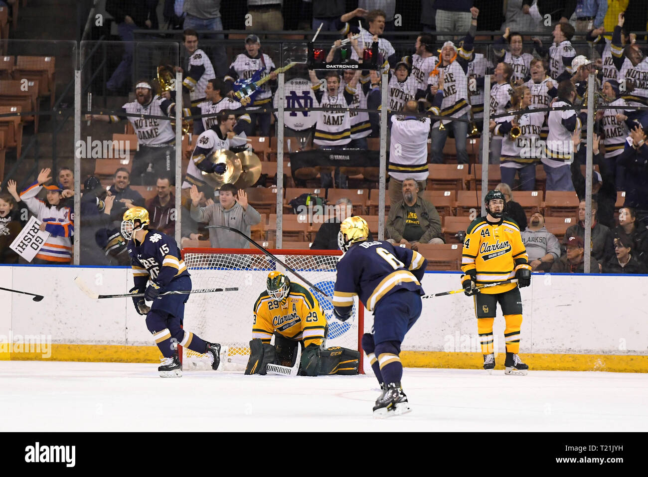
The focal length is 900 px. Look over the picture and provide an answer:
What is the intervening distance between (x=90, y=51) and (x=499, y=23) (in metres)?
4.72

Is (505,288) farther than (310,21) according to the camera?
No

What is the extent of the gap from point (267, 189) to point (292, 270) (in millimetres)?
951

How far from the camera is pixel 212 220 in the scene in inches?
341

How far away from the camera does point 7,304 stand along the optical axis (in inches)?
341

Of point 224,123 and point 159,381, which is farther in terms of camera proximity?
point 224,123

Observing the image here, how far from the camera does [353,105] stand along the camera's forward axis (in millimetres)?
8906

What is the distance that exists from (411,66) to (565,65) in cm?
154

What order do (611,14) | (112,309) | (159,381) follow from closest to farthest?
(159,381)
(112,309)
(611,14)

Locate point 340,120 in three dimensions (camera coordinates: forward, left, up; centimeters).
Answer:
(888, -16, 116)

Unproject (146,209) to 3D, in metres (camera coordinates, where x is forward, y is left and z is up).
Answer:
(8.29, 1.64, 0.27)

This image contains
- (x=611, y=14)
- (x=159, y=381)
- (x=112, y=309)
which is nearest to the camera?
(x=159, y=381)

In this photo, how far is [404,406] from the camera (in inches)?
191

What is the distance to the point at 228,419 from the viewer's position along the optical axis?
15.1 feet

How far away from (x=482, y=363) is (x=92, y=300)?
3.78 m

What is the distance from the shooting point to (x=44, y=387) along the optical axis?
6.14 metres

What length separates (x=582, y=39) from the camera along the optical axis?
401 inches

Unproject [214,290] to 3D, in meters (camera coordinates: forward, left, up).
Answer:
(8.02, 0.98, -0.46)

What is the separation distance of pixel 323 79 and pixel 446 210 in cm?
180

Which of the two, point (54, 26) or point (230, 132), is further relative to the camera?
point (54, 26)

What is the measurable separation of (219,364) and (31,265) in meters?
2.16

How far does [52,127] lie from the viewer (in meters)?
8.59

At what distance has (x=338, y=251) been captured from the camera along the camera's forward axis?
27.6 feet
